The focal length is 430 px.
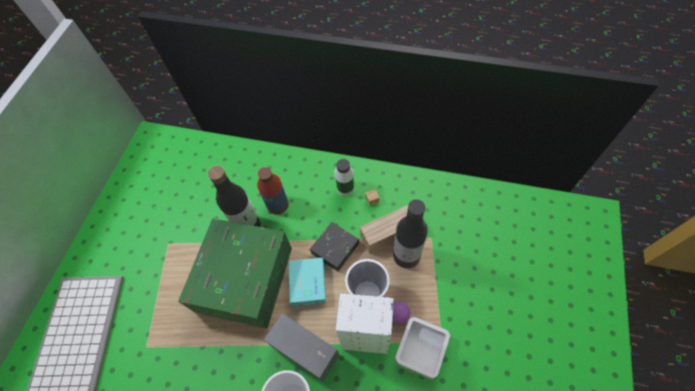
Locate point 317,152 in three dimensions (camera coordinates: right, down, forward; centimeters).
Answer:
(-7.5, -10.7, 107.1)

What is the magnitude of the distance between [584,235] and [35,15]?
100.65 inches

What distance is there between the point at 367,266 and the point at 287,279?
18.5 centimetres

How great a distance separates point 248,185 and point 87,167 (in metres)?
0.36

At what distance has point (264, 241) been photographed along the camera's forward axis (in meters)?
0.86

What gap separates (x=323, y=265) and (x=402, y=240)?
0.659 ft

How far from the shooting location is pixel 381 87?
43.55 inches

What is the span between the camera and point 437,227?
0.96 meters

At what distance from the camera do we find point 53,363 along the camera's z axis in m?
0.84

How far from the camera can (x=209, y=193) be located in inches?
40.45

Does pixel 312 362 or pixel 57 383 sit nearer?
pixel 312 362

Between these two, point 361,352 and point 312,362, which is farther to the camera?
point 361,352

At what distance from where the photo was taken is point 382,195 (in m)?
1.00

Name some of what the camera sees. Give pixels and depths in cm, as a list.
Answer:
- bottle [344,177]: 93.7 cm
- box [335,246]: 91.4 cm

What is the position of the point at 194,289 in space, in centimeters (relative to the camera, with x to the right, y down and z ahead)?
(-29.1, 17.9, 81.7)

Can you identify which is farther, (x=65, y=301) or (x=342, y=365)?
(x=65, y=301)

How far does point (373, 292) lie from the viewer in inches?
34.93

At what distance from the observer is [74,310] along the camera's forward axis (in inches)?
34.92
